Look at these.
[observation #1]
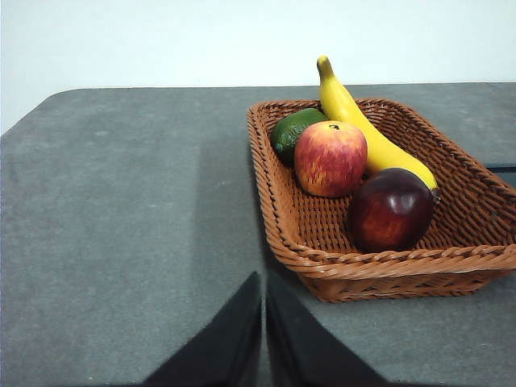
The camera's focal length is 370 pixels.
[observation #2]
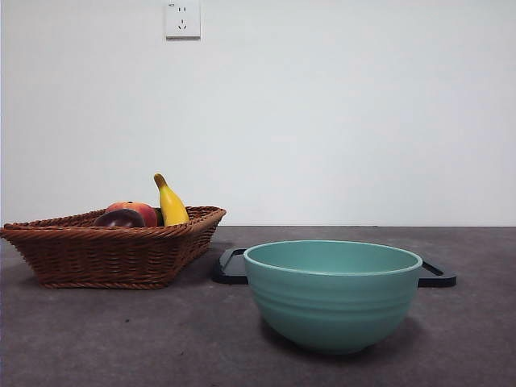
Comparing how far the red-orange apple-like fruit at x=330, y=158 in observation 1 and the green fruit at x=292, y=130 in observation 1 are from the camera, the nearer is the red-orange apple-like fruit.
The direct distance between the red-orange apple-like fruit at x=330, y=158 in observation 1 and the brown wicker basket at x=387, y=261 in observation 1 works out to 13.3cm.
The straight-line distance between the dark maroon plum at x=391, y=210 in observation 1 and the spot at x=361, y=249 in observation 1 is 5.1cm.
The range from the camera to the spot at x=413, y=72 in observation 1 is 74.3cm.
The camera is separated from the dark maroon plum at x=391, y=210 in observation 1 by 26.5cm.
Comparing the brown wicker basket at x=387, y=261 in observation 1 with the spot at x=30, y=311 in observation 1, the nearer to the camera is the brown wicker basket at x=387, y=261 in observation 1.
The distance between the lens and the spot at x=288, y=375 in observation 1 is 8.0cm.
